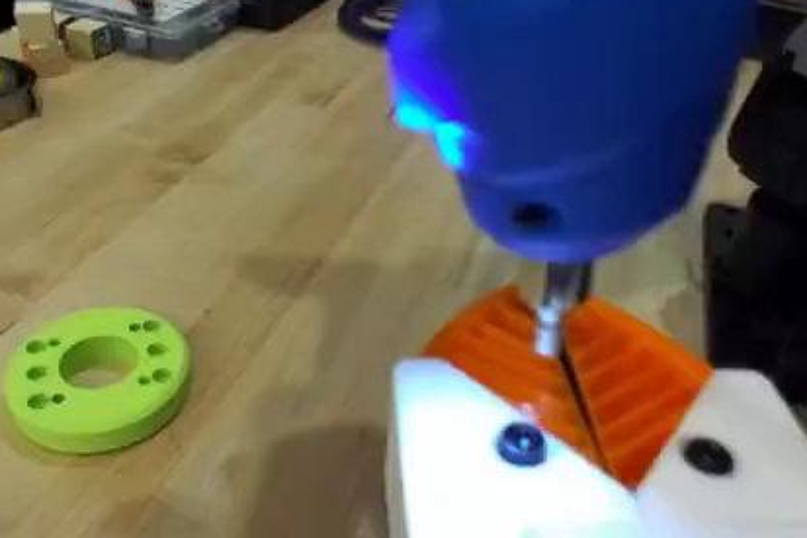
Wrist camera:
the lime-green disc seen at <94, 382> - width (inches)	3.4
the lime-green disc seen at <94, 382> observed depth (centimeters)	36.8
